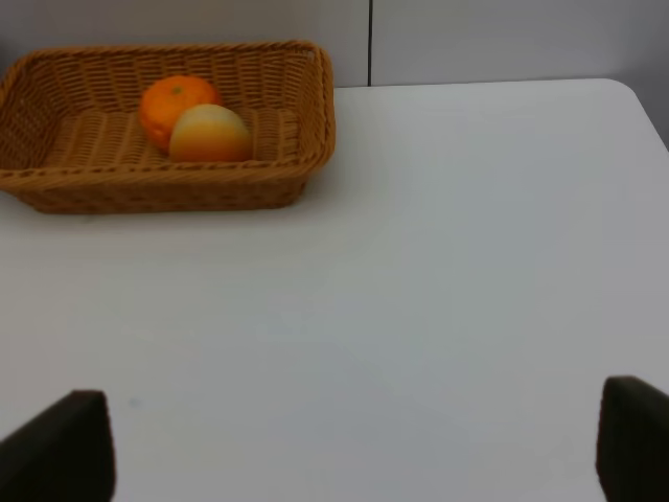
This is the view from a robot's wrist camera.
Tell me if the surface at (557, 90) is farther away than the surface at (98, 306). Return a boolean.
True

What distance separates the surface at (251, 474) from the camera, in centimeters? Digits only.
39.1

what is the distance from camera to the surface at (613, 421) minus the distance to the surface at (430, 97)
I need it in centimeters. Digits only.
-55.2

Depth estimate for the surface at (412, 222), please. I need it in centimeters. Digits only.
53.8

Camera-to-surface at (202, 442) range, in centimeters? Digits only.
40.6

